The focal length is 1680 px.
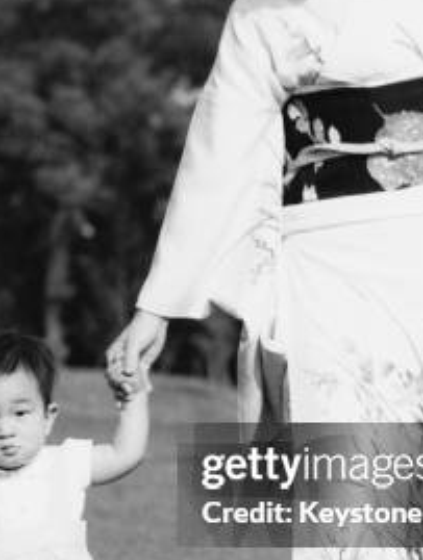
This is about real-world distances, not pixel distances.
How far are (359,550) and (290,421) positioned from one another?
0.98 feet

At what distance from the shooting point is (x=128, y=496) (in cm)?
1096

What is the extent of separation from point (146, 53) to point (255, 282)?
2411cm

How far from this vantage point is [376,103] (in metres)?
3.43

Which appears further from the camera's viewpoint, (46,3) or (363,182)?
(46,3)

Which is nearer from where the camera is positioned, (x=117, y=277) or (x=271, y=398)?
(x=271, y=398)

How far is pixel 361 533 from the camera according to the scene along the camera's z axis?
11.3 ft

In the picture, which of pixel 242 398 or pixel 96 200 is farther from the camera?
pixel 96 200

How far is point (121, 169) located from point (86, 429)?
11845 millimetres

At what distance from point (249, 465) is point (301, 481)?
0.14 meters

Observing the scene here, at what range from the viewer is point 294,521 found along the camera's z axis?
3.51m

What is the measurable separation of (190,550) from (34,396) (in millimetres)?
5125

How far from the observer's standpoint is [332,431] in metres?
3.44

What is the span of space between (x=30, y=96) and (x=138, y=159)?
198cm

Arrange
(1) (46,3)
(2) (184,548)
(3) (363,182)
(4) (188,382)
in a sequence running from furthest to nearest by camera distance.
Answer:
(1) (46,3) → (4) (188,382) → (2) (184,548) → (3) (363,182)

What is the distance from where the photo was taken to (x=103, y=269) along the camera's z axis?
27.8m

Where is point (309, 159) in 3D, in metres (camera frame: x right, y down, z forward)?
(0.20, -0.25, 3.51)

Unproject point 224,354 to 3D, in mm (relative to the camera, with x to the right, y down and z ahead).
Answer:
(182, 1091, 24458)

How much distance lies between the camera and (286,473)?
3.47 m

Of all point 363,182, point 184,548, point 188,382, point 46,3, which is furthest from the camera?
point 46,3

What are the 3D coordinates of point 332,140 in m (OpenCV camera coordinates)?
(0.25, -0.29, 3.48)

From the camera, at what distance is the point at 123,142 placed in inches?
1043

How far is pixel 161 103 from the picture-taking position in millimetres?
26476
